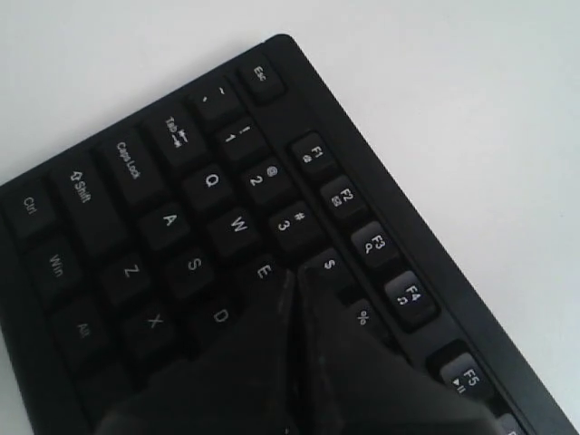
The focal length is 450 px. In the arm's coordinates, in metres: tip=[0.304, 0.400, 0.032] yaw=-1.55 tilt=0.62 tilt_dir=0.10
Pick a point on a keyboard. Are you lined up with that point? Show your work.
Keyboard: pixel (141, 237)
Going straight down, the gripper lands at: (296, 323)
Error right in the image ≈ -0.053 m
Error up in the image ≈ 0.028 m
Image right, in the arm's axes = (cos(yaw), sin(yaw)) = (cos(-1.55), sin(-1.55)) = (0.021, -1.000)
Image up, in the arm's axes = (-sin(yaw), cos(yaw)) = (1.000, 0.021)
Move = error right * image right + error up * image up = -0.053 * (0.021, -1.000) + 0.028 * (1.000, 0.021) = (0.027, 0.054) m
New position = tip + move = (0.304, 0.400) + (0.027, 0.054) = (0.331, 0.454) m
Distance to move = sqrt(0.027^2 + 0.054^2) = 0.060 m
Lined up (within 0.02 m)? 0.060 >= 0.02, so no
